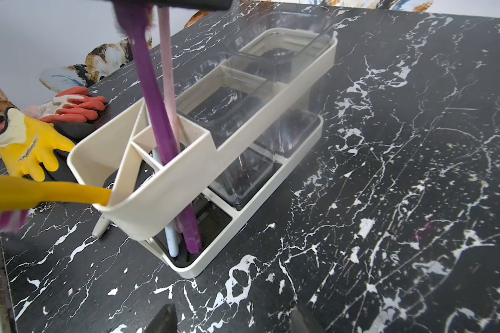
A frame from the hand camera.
- closer to the fingers: the purple toothbrush at (157, 115) or the toothbrush holder at (271, 99)
(1) the purple toothbrush (2) the toothbrush holder
- (1) the purple toothbrush
